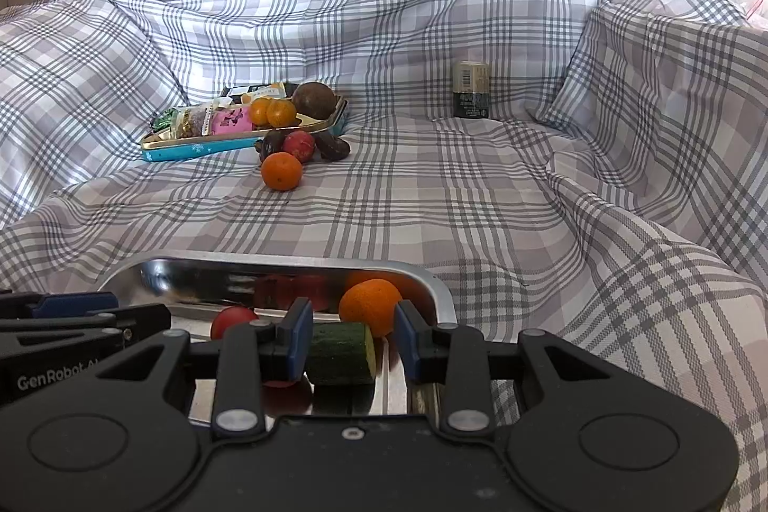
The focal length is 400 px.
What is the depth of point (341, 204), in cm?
36.9
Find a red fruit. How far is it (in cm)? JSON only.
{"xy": [299, 144], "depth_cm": 45.0}
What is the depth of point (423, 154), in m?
0.466
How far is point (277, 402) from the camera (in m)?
0.204
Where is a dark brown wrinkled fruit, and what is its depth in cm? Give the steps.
Location: (313, 99)
Edges: (295, 92), (335, 107)
Size in the image = √((335 − 295)² + (107 − 92)²) = 43 px
Actual size ≈ 6.2 cm
Distance = focal length × actual size ÷ size in the image = 400 × 6.2 ÷ 43 = 57.7 cm
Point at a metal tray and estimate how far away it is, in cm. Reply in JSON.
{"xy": [196, 283], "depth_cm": 28.2}
